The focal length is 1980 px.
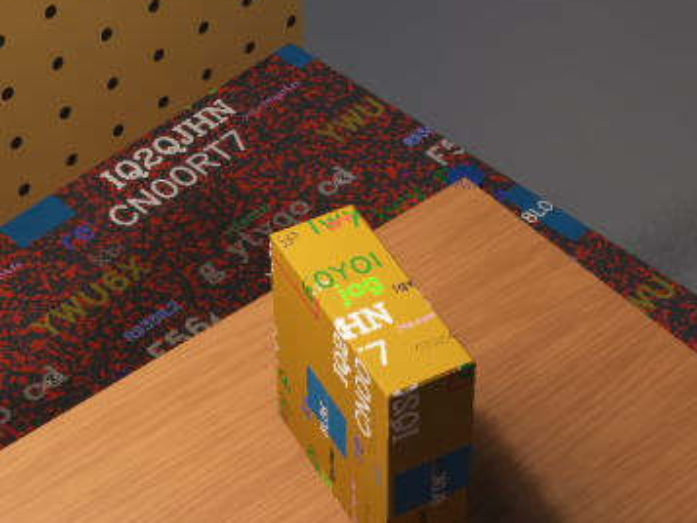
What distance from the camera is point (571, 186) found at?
2216mm

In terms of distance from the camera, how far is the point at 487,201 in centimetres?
73.7

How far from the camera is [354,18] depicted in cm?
243.4

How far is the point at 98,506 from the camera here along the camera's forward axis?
2.086 feet

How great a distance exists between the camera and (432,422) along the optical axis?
57.4cm

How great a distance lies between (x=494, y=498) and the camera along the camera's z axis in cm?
63.7

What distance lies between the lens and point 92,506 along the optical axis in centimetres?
63.6

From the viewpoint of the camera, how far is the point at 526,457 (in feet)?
2.130
